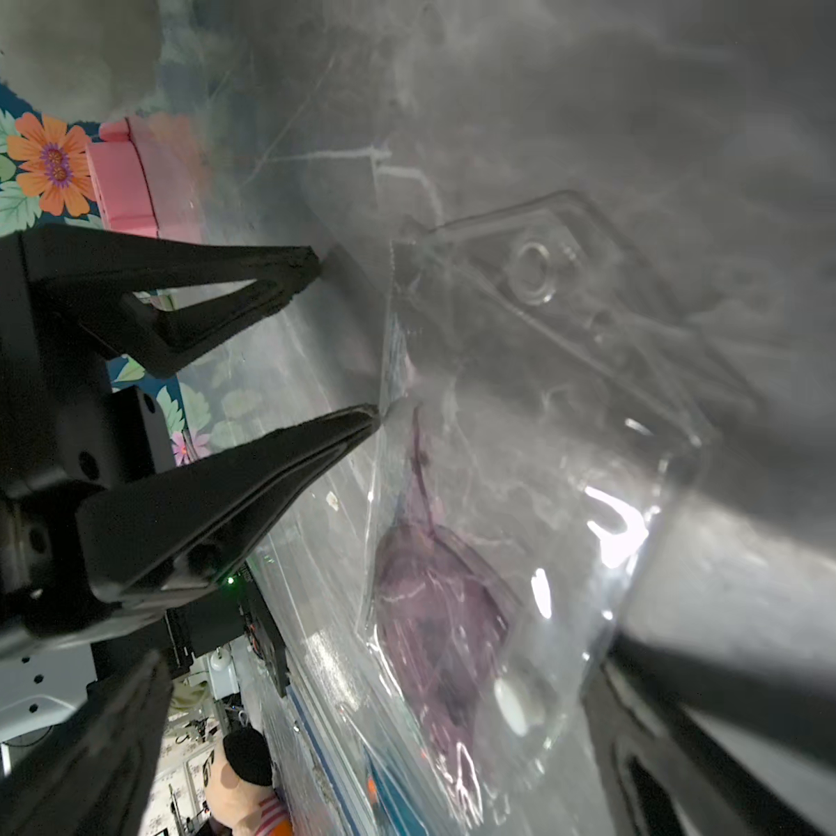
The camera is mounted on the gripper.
Operator: To get the tool pointing straight at the white plush, which way do I go and by how much? In metres, please. Positive means right and up.
Robot: [-0.117, 0.121]
Operator: How far must the jaws travel forward to reach the level of the white plush? In metres, please.
Robot: 0.157
